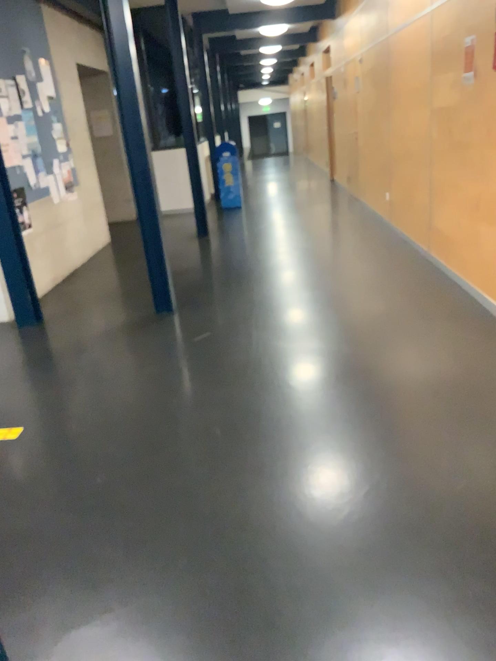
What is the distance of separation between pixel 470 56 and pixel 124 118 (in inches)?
96.4

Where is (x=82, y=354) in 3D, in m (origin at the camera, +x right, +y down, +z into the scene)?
(-1.13, 0.21, 3.83)

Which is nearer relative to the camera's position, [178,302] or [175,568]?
[175,568]

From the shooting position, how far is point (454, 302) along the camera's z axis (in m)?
4.03

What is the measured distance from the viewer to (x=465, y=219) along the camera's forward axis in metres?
4.15

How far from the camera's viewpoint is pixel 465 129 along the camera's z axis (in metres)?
3.99

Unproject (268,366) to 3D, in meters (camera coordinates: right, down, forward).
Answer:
(0.13, 0.26, 3.31)

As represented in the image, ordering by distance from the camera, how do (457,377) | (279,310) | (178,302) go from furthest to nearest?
1. (178,302)
2. (279,310)
3. (457,377)

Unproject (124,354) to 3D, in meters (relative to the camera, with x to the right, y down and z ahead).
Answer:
(-0.83, 0.21, 3.74)

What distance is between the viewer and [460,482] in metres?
2.13

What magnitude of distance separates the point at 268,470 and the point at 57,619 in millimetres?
967

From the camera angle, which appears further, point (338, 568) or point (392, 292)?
point (392, 292)

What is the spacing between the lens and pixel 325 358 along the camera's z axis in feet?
10.9

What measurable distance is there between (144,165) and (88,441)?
226 cm

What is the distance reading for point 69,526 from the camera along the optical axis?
2.12 meters

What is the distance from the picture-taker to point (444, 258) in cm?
461

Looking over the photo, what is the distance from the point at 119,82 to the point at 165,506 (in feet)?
10.0

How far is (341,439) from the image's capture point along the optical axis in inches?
98.6

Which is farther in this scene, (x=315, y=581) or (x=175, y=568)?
(x=175, y=568)

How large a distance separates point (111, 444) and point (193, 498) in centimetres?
65

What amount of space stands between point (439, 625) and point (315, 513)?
58 cm

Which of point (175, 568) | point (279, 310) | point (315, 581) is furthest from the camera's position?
point (279, 310)

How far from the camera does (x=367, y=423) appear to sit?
8.55 ft
